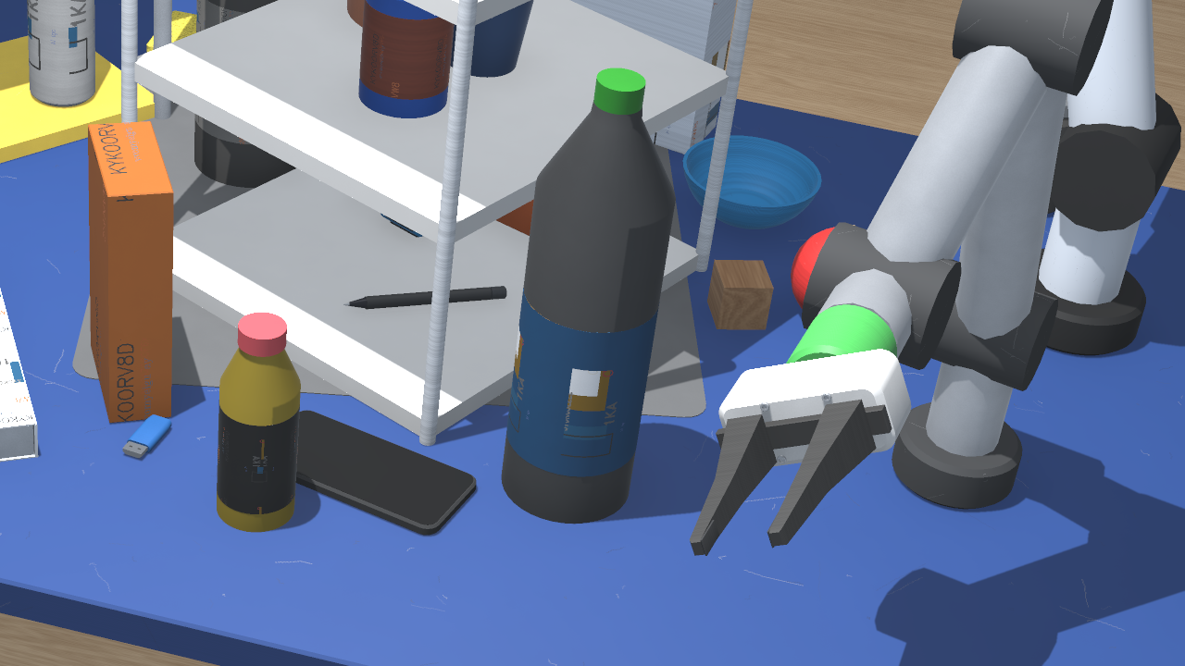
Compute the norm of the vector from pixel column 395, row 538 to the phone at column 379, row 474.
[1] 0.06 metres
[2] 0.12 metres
[1] 0.06 metres

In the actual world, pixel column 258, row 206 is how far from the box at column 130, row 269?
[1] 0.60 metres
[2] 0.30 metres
[2] 0.30 metres

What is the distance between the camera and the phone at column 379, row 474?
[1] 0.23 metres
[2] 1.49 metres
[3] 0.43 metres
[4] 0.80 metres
[2] 1.49 metres

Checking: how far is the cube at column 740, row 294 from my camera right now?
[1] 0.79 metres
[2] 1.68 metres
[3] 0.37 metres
[2] 1.68 metres

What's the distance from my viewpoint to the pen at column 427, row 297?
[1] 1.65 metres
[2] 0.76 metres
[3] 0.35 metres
[1] 1.65 metres

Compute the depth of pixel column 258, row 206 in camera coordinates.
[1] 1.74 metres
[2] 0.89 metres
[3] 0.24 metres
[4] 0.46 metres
[1] 1.74 metres

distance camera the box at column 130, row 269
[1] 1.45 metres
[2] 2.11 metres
[1] 1.45 metres

